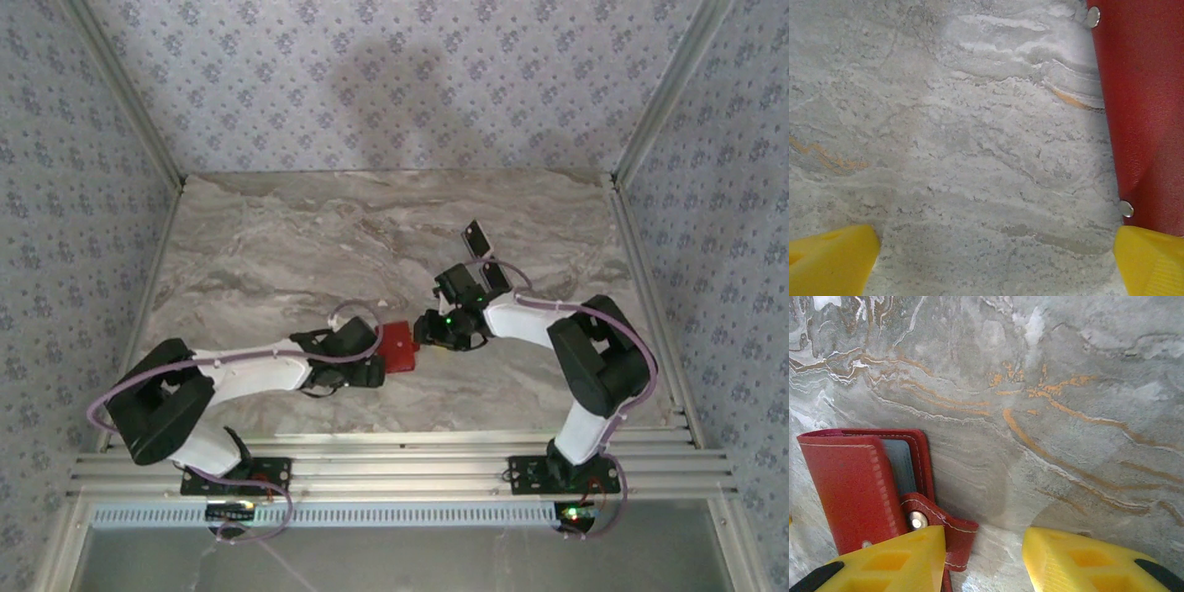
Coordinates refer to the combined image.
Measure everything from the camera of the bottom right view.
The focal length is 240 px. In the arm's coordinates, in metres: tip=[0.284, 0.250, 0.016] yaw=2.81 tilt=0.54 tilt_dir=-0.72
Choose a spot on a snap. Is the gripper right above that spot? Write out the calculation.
Snap: pixel (916, 520)
Where the gripper would land: (996, 528)
Offset right in the image: about -0.030 m
Offset up in the image: about 0.004 m
Image right, in the arm's axes = (cos(yaw), sin(yaw)) = (cos(2.81), sin(2.81)) = (-0.946, 0.326)
Image up, in the arm's axes = (-sin(yaw), cos(yaw)) = (-0.326, -0.946)
Move = offset right * image right + offset up * image up = -0.030 * (-0.946, 0.326) + 0.004 * (-0.326, -0.946) = (0.027, -0.014) m
Target = tip + move = (0.284, 0.250) + (0.027, -0.014) = (0.311, 0.236) m
Distance to move = sqrt(0.027^2 + (-0.014)^2) = 0.030 m
Lined up (within 0.02 m)? 0.030 >= 0.02, so no
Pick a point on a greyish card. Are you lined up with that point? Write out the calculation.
Greyish card: pixel (903, 465)
Where the gripper would land: (996, 528)
Offset right in the image: about -0.037 m
Offset up in the image: about 0.025 m
Image right, in the arm's axes = (cos(yaw), sin(yaw)) = (cos(2.81), sin(2.81)) = (-0.946, 0.326)
Image up, in the arm's axes = (-sin(yaw), cos(yaw)) = (-0.326, -0.946)
Move = offset right * image right + offset up * image up = -0.037 * (-0.946, 0.326) + 0.025 * (-0.326, -0.946) = (0.027, -0.036) m
Target = tip + move = (0.284, 0.250) + (0.027, -0.036) = (0.311, 0.214) m
Distance to move = sqrt(0.027^2 + (-0.036)^2) = 0.045 m
Lined up (within 0.02 m)? 0.045 >= 0.02, so no
